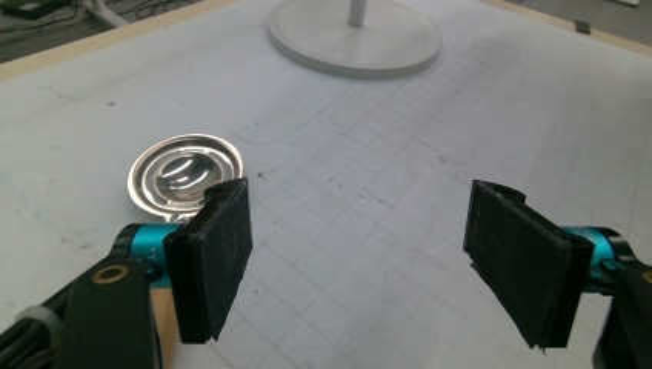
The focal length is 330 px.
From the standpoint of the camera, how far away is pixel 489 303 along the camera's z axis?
19.2cm

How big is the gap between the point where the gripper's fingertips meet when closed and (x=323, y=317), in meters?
0.095

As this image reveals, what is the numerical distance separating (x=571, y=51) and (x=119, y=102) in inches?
20.82

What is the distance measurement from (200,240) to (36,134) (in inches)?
10.74

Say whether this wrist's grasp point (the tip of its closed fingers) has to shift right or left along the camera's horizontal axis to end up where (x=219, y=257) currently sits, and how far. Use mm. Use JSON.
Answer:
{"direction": "left", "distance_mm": 36}

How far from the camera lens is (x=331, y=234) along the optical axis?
0.706 feet

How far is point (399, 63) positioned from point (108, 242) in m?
0.299

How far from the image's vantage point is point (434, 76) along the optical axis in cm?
35.7

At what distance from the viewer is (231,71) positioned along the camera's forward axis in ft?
1.086

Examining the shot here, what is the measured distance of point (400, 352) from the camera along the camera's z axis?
6.73 inches

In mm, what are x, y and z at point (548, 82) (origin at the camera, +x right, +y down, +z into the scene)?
(251, -113, 371)

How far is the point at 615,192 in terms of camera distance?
0.262 m

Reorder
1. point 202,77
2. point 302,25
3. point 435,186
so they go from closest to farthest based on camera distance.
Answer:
point 435,186
point 202,77
point 302,25

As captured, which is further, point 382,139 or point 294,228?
point 382,139

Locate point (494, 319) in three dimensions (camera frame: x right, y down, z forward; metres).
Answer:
(0.096, 0.077, 0.187)

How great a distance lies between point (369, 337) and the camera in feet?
0.573

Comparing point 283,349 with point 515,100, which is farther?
point 515,100

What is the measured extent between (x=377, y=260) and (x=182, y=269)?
0.153 m

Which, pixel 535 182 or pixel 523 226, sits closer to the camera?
pixel 523 226

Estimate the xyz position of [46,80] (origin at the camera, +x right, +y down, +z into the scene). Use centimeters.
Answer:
(-25.0, -9.2, 29.7)

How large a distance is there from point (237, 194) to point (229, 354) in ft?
0.358

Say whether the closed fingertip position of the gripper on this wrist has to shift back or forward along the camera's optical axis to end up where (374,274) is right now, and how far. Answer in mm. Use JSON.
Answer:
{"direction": "forward", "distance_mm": 87}

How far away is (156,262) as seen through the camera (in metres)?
0.075

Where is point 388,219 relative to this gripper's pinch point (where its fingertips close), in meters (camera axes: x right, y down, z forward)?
(0.032, 0.018, 0.114)

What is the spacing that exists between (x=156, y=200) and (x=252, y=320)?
9.5 cm

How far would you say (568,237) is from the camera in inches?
2.66

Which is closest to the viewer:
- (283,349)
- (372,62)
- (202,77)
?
(283,349)
